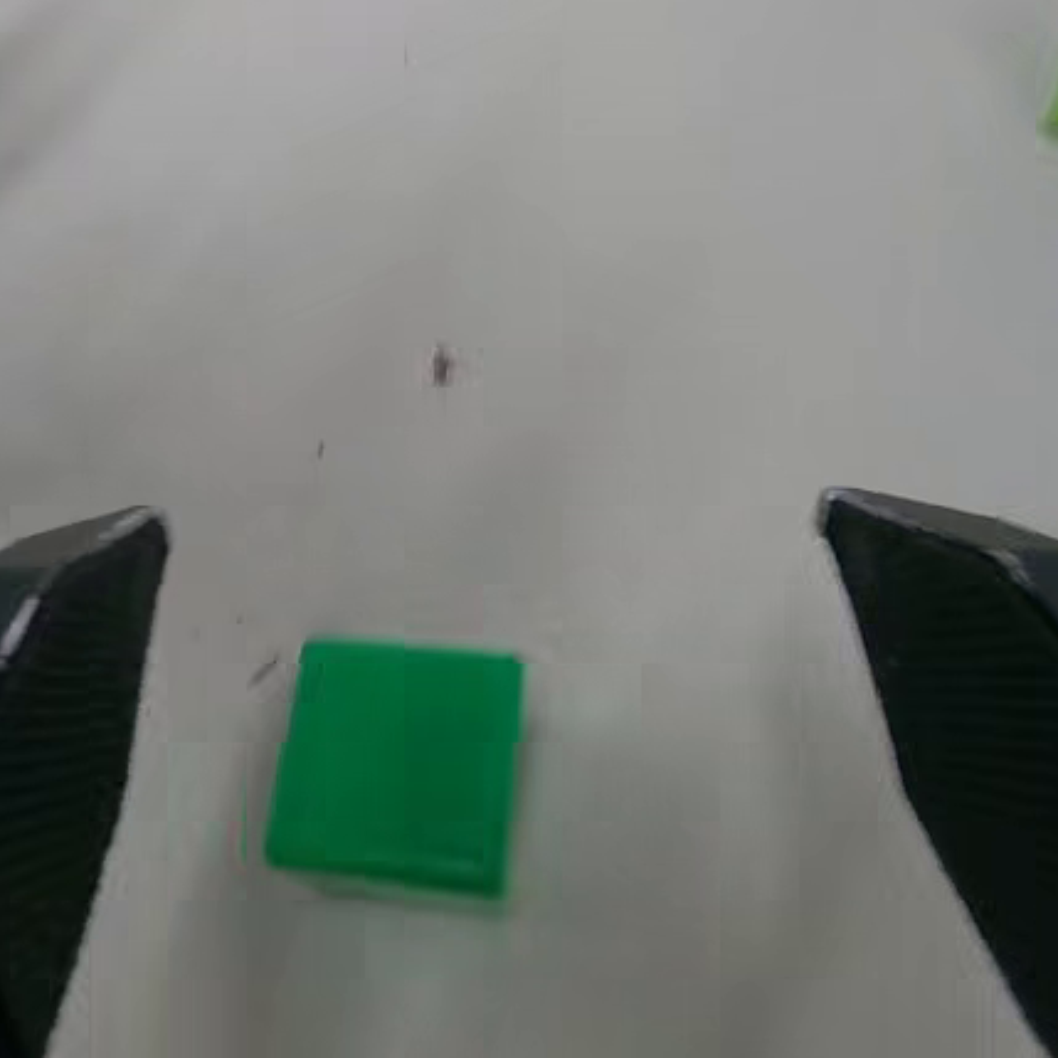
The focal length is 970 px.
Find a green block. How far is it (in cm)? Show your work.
Pixel: (398, 765)
Endpoints: (384, 890), (406, 642)
Span in the image = sqrt((406 - 384)^2 + (890 - 642)^2) = 249 px
Physical span ≈ 2.9 cm
Distance from the camera = focal length * physical span / span in the image = 970 * 2.9 / 249 = 11.3 cm
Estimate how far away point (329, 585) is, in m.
0.152
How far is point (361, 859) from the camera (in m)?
0.111
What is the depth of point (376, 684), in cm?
12.2
